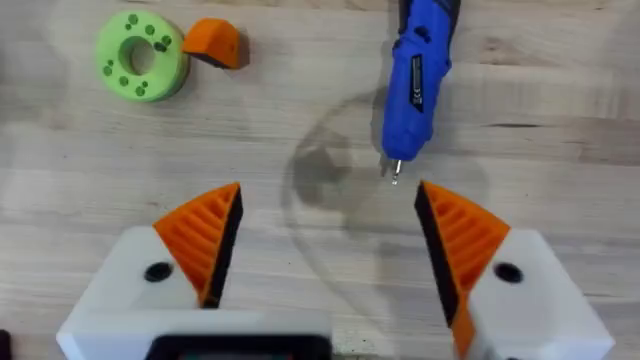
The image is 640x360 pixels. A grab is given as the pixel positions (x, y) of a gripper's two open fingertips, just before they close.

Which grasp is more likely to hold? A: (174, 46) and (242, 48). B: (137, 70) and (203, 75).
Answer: A

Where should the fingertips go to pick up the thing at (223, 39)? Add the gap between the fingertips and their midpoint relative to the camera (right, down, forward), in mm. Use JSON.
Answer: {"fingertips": [[172, 32], [246, 50]], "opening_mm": 67, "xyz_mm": [-101, -116, 319]}

